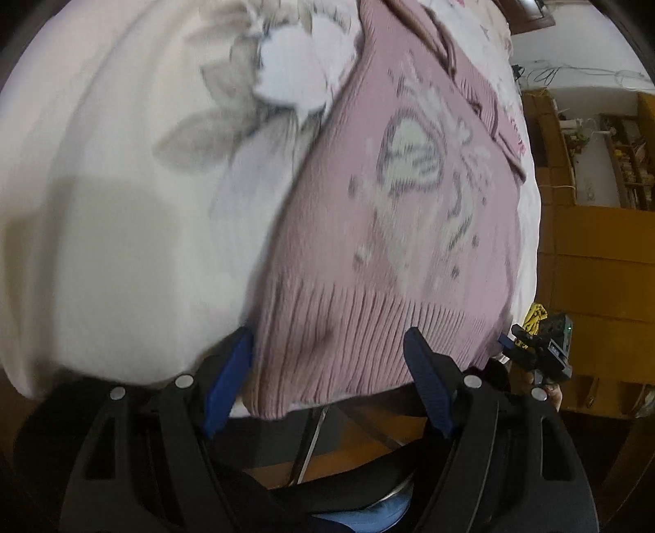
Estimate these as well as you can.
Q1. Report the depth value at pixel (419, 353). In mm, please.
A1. Close to 93 mm.

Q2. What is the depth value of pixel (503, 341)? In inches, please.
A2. Approximately 14.5 in.

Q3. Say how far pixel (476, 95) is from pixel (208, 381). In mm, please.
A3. ~436 mm

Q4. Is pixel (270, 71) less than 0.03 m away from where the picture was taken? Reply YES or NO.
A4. NO

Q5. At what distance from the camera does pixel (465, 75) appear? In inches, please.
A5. Depth: 9.3 in.

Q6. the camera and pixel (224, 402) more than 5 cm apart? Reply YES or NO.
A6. YES

